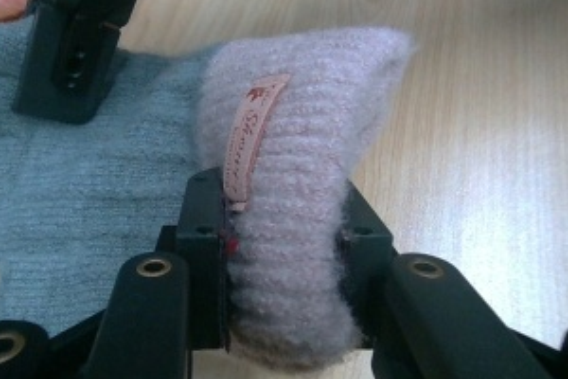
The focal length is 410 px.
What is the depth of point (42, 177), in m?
0.14
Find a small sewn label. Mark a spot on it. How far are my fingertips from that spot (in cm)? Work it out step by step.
Where the fingertips would meet: pixel (262, 217), depth ≈ 11.4 cm
Small sewn label: pixel (258, 99), depth ≈ 9.7 cm
Ahead = object depth - fingertip depth = 9.7 - 11.4 = -1.7 cm
Right of the fingertips ≈ -0.2 cm
Down from the fingertips ≈ -2.9 cm
Total distance = √(ahead² + right² + down²) = √((-1.7)² + (-0.2)² + (-2.9)²) = 3.4 cm
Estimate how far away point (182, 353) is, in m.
0.05
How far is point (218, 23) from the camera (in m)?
0.24
